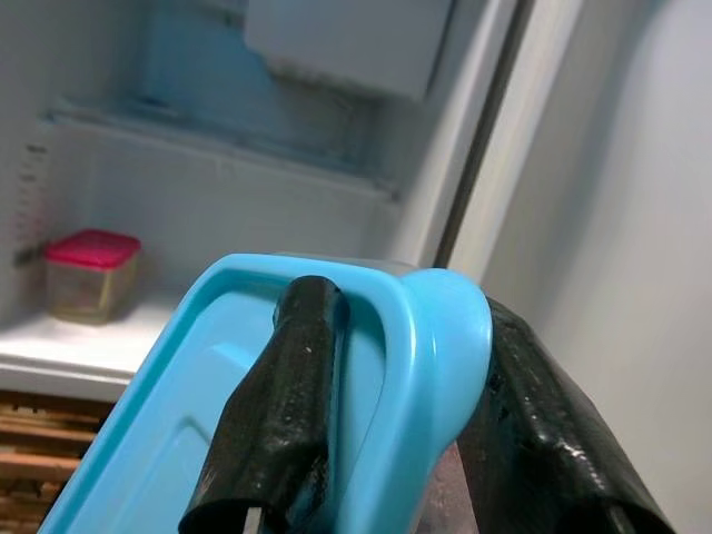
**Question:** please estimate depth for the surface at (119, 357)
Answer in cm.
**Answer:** The surface at (119, 357) sits about 40.7 cm away.

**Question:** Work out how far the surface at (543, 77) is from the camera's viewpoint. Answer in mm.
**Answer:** It's 286 mm away.

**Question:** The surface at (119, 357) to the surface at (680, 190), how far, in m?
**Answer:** They're about 0.451 m apart.

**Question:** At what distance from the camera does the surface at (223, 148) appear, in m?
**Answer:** Somewhere near 0.493 m.

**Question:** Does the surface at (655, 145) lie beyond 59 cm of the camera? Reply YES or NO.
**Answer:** NO

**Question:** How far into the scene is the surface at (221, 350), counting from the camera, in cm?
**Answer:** It's 13.8 cm away.

